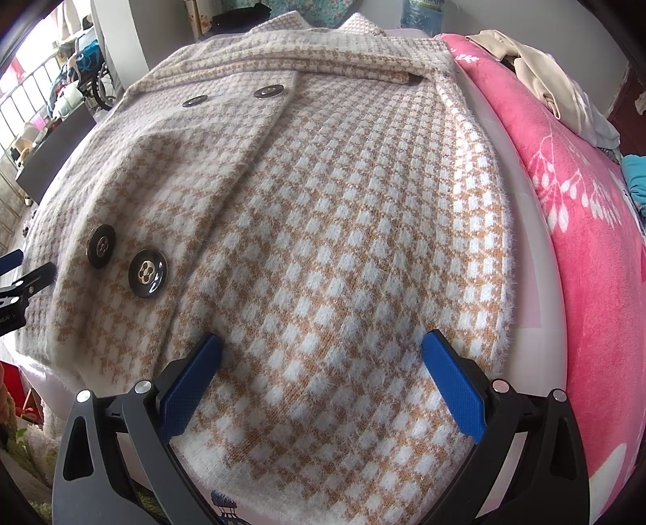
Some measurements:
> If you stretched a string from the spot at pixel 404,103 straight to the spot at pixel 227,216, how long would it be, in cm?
18.5 centimeters.
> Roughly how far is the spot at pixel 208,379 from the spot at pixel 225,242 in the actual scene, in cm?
6.2 centimeters.
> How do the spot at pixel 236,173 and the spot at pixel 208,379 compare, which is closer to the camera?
The spot at pixel 208,379.
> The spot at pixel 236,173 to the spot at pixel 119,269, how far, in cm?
8.5 centimeters.
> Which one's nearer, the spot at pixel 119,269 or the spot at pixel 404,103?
The spot at pixel 119,269.
